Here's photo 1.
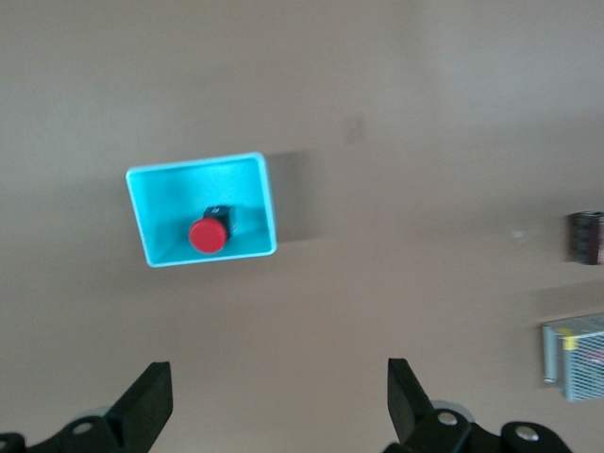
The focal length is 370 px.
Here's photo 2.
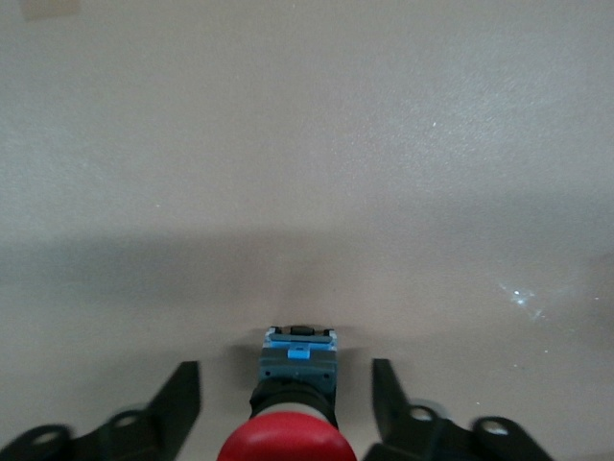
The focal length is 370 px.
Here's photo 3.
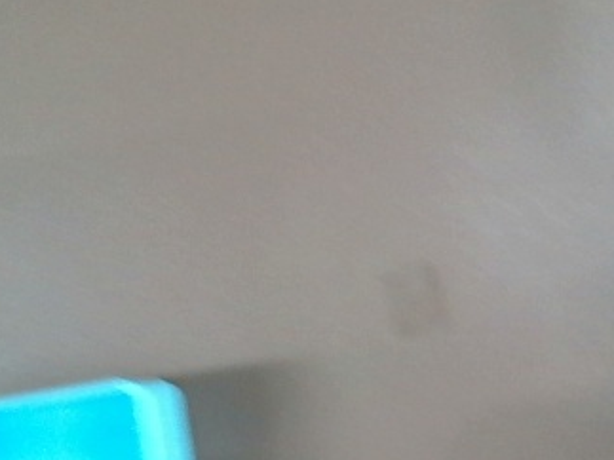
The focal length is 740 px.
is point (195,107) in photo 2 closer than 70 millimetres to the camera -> no
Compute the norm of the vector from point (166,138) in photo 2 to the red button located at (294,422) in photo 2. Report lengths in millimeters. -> 122 millimetres
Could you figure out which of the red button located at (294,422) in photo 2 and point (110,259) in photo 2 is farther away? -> point (110,259) in photo 2
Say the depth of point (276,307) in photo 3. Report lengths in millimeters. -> 315 millimetres
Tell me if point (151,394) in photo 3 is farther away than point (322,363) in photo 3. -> no
